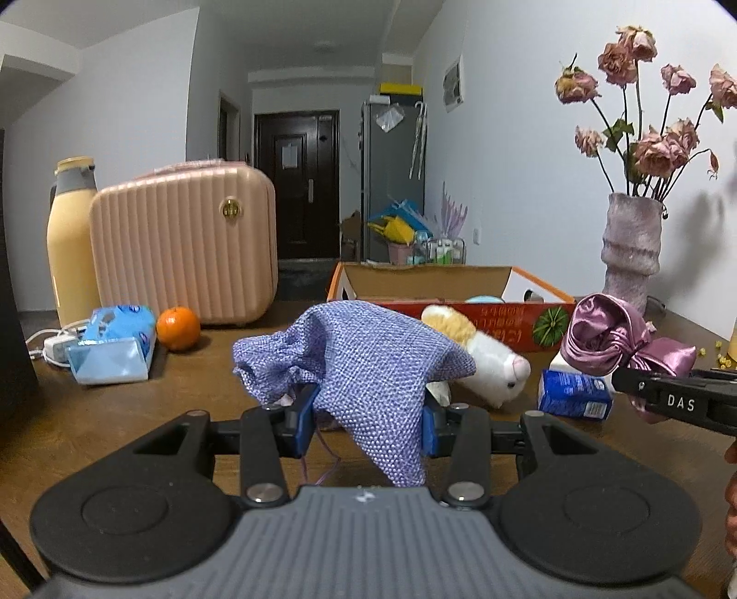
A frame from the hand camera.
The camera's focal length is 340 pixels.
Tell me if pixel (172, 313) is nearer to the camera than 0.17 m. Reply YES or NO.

NO.

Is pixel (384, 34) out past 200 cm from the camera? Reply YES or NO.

YES.

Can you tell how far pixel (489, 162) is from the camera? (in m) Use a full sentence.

The camera sees pixel (489, 162) at a depth of 1.625 m.

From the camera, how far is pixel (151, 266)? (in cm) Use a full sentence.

Pixel (151, 266) appears at a camera distance of 43.2 cm.

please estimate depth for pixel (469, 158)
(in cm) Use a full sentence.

In camera coordinates, pixel (469, 158) has a depth of 189.8 cm.

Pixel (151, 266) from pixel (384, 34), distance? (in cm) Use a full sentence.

Between pixel (151, 266) and pixel (384, 34), the distance is 351.8 cm.

